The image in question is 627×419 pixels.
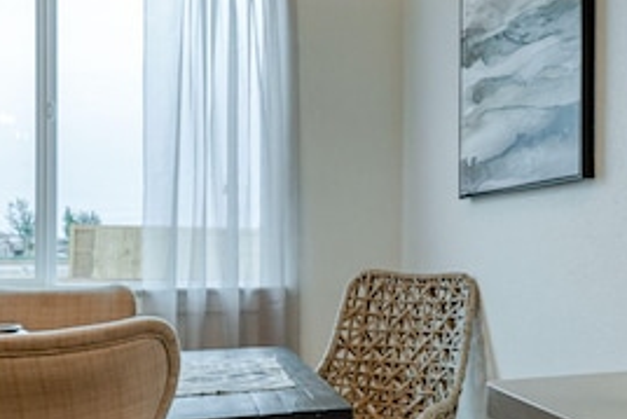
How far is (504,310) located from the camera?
2.20 metres

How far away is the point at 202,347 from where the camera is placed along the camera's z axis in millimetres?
3063

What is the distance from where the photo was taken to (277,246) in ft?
10.4

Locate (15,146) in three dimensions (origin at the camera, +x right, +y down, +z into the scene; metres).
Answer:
(-1.13, -0.24, 3.22)

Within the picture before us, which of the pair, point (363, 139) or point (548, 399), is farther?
point (363, 139)

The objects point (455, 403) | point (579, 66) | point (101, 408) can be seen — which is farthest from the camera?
point (455, 403)

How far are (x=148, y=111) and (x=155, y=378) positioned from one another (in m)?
1.95

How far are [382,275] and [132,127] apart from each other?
4.18ft

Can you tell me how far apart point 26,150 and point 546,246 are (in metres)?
2.19

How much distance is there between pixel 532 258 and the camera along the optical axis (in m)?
2.03

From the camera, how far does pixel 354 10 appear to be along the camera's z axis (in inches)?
132

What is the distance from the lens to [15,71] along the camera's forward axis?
3.24m

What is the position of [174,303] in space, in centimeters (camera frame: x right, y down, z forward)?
(-52, 38, 306)

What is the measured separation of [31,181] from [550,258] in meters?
2.19

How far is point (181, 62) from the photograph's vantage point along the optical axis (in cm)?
314

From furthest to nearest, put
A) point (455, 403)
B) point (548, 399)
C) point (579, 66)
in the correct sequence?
point (455, 403)
point (579, 66)
point (548, 399)

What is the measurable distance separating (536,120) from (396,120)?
4.70 ft

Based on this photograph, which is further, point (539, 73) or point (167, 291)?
point (167, 291)

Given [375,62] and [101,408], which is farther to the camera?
[375,62]

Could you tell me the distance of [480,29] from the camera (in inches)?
93.5

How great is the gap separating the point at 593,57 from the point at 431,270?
139 cm

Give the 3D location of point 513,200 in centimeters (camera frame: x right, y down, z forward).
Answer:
(62, -3, 217)

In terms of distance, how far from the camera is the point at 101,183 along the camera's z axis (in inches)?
127
